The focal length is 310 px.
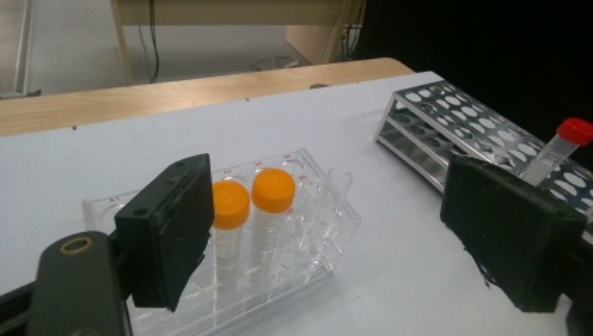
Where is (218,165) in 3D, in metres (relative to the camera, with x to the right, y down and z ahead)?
(-0.081, -0.003, 0.319)

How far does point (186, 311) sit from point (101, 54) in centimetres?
199.6

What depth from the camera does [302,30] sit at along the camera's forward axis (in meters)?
2.11

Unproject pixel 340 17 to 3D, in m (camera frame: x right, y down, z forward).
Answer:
(0.253, -0.858, 1.734)

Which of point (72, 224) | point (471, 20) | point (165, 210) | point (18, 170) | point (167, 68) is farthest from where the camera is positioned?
point (167, 68)

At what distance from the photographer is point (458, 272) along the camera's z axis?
27.6 centimetres

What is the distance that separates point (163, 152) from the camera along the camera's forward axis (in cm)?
31.8

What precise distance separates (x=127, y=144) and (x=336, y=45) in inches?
68.43

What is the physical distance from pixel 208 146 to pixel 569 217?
0.32m

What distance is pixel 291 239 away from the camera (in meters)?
0.19

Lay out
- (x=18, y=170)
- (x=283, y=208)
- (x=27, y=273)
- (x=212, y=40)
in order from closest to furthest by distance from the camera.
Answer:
(x=283, y=208)
(x=27, y=273)
(x=18, y=170)
(x=212, y=40)

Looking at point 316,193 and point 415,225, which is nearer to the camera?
point 316,193

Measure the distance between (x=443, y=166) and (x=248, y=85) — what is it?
0.31 m

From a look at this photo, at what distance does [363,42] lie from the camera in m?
1.49

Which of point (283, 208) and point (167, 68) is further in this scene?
point (167, 68)

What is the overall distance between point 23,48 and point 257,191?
7.186ft

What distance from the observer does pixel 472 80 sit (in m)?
1.05

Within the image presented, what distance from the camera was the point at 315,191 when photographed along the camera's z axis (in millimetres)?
217

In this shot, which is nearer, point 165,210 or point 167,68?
point 165,210

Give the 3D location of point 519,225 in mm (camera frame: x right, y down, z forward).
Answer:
(51, 13, 70)

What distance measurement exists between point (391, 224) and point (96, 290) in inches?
11.27

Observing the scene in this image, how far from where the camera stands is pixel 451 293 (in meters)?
0.26

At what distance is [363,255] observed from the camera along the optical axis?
0.893 feet
